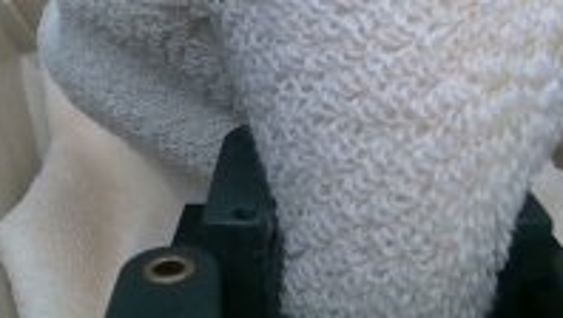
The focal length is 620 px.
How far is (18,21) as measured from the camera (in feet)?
0.923

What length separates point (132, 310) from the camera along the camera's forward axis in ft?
0.217

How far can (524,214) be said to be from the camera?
83 millimetres

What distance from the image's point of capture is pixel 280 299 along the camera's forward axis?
0.084 m

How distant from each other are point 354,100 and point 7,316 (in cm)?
15.5

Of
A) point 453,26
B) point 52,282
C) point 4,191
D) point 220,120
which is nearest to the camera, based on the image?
point 453,26

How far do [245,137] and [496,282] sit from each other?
0.046 m

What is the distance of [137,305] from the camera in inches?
2.64

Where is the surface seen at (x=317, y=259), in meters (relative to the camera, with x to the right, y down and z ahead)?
(0.005, 0.013, 0.081)

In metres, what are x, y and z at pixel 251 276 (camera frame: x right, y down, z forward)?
(-0.004, 0.015, 0.079)

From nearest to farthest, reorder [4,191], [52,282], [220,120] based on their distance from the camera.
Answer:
1. [220,120]
2. [52,282]
3. [4,191]

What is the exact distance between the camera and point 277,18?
84mm

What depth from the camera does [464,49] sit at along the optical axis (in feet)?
0.249

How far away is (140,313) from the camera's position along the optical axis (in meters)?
0.066

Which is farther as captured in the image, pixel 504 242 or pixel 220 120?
pixel 220 120

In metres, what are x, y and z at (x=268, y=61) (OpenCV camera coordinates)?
(-0.002, -0.014, 0.085)

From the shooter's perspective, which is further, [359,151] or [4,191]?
[4,191]

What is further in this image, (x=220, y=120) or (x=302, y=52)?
(x=220, y=120)

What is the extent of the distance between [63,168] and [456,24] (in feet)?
0.602

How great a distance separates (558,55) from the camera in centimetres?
7.8

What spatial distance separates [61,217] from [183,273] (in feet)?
0.518
